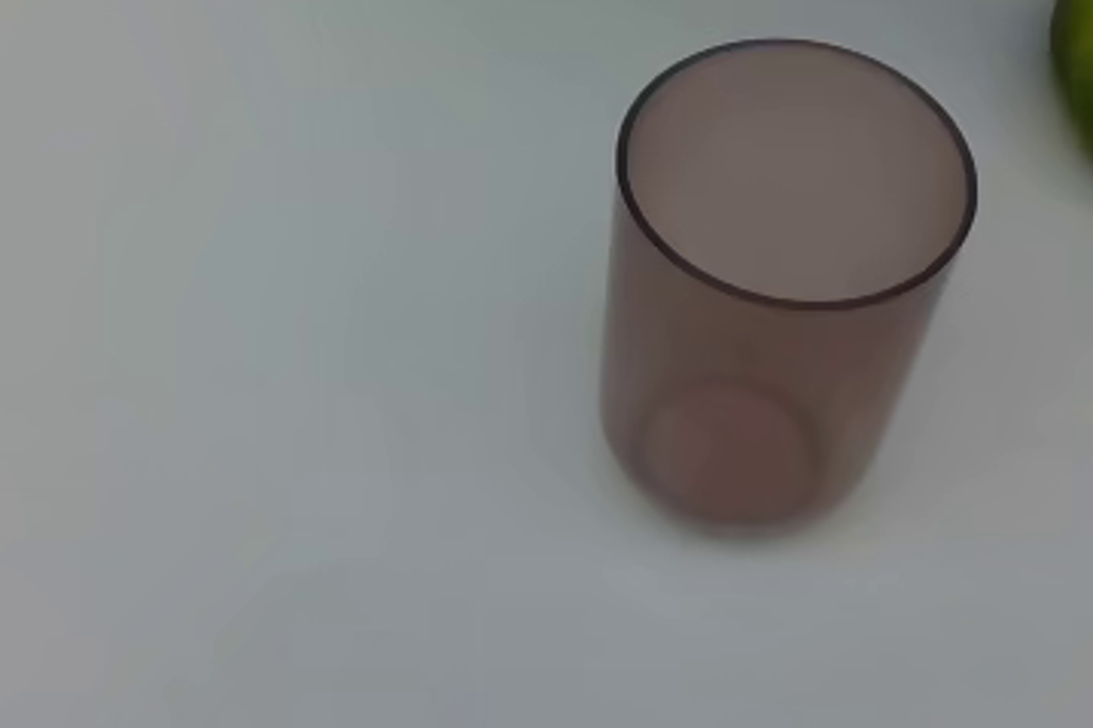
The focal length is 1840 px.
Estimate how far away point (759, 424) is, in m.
0.36
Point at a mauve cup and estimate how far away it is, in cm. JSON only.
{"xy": [796, 187], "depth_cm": 36.8}
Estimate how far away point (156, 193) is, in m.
0.47
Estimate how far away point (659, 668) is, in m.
0.39
